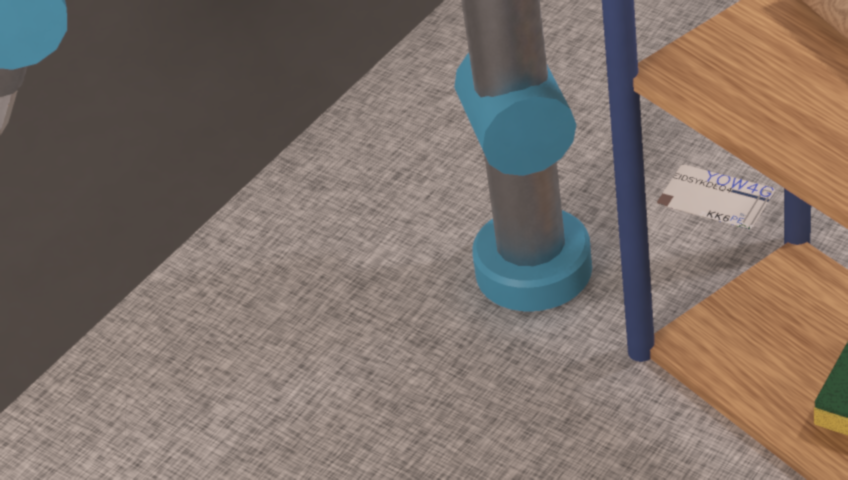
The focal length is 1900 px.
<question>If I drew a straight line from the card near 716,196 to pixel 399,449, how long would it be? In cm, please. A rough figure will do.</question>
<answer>37</answer>
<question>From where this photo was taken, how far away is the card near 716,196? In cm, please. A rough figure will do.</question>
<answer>160</answer>
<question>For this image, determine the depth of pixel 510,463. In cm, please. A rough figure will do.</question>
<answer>142</answer>
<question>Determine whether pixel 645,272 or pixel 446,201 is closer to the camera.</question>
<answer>pixel 645,272</answer>
